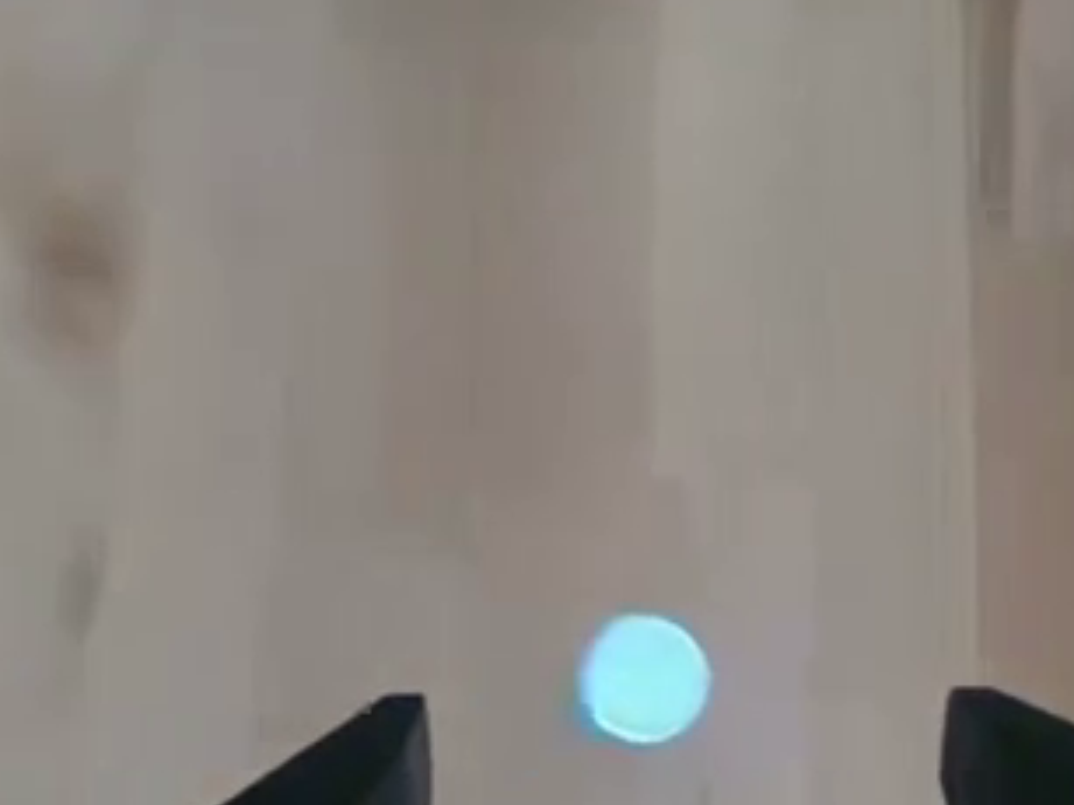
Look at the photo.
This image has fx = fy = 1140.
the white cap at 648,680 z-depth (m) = 0.24
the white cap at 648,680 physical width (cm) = 3
